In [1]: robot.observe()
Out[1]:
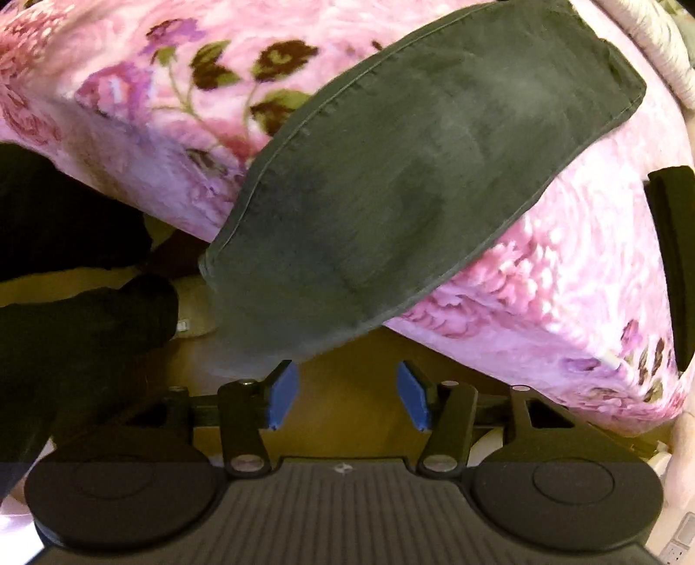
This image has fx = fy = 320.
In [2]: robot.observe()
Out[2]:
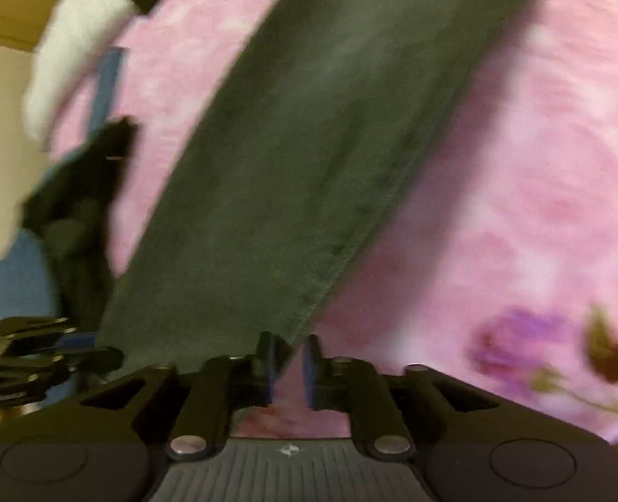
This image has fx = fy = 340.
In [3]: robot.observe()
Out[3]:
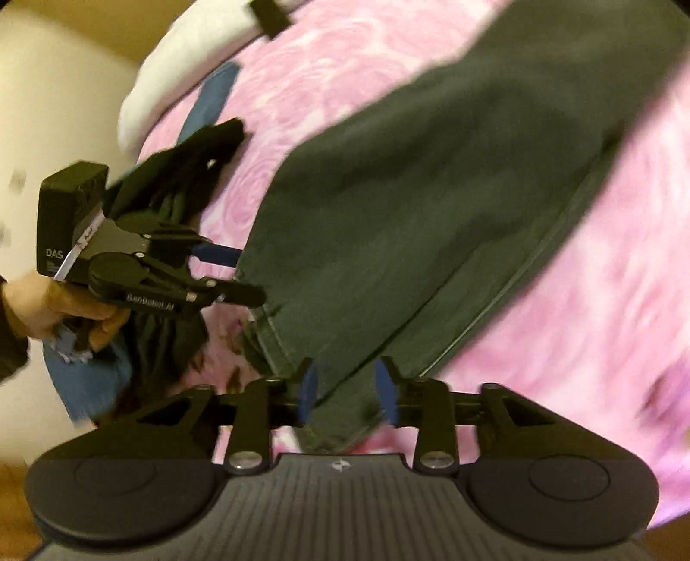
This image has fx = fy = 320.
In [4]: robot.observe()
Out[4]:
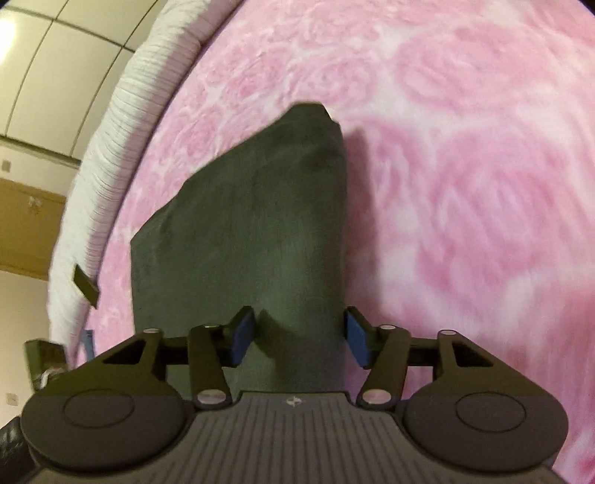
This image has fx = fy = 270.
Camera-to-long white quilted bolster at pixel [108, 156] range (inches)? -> approximately 21 inches
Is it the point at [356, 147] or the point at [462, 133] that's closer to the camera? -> the point at [462, 133]
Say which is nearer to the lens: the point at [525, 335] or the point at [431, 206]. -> the point at [525, 335]
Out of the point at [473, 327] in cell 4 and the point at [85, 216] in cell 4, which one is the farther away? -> the point at [85, 216] in cell 4
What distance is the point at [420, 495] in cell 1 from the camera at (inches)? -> approximately 2 inches
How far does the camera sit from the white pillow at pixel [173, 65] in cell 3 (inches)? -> approximately 24 inches
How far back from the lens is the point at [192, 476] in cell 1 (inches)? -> approximately 2 inches
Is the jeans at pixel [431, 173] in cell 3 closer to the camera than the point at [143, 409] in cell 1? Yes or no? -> no
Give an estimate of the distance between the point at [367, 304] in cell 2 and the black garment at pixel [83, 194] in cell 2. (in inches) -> approximately 17 inches
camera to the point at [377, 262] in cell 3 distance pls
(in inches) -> approximately 9 inches
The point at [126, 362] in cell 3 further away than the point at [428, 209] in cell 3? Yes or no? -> yes
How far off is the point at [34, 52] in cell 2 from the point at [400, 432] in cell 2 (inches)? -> approximately 89 inches
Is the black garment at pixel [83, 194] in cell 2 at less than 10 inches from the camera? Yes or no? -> no
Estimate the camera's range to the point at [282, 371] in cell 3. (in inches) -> approximately 10 inches
